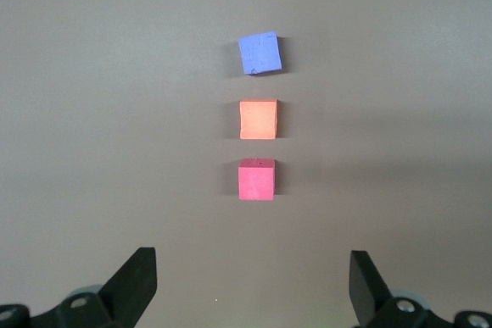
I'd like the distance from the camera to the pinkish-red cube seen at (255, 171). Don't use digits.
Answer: Fifty-six centimetres
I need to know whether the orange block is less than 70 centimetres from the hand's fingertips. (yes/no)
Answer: Yes
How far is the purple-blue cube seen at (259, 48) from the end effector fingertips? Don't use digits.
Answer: Forty-two centimetres
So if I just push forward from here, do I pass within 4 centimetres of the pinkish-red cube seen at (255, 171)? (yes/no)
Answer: Yes
